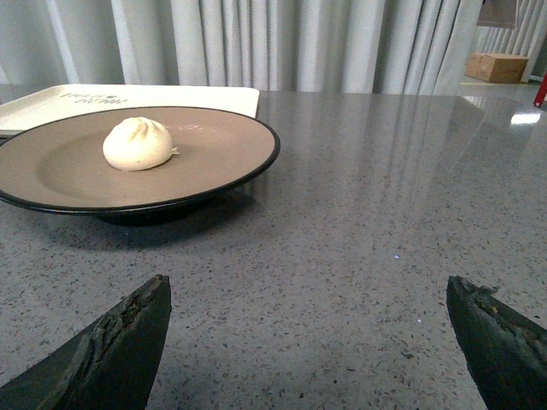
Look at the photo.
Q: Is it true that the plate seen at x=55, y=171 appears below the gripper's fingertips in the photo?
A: no
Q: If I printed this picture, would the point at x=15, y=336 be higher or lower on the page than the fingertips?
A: lower
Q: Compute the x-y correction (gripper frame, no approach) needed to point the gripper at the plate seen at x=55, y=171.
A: left: 7.0 inches; down: 1.4 inches
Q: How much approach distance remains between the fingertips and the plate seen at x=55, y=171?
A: 6.6 inches
